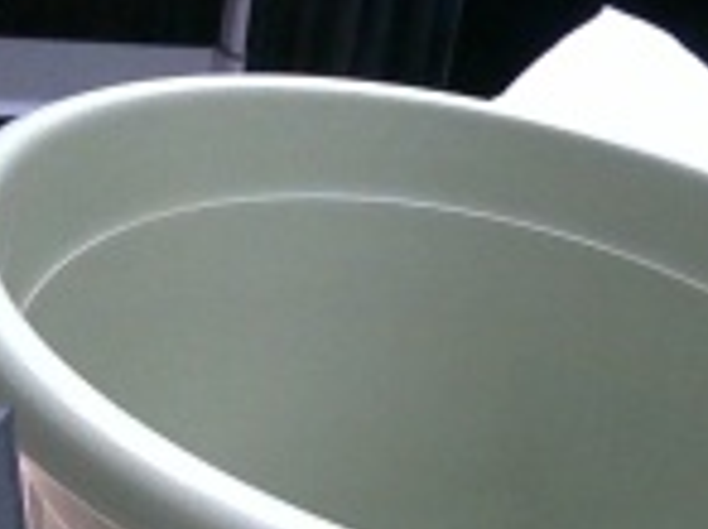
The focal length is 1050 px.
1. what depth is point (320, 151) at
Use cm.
Estimated at 25.6 centimeters.
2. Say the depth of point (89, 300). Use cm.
21.3 centimeters, roughly.
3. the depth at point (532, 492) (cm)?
Maybe 26.4 centimeters.
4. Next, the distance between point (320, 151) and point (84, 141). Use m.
Somewhere around 0.065 meters.
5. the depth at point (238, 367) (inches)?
It's roughly 9.8 inches from the lens.
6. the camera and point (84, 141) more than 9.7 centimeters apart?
yep
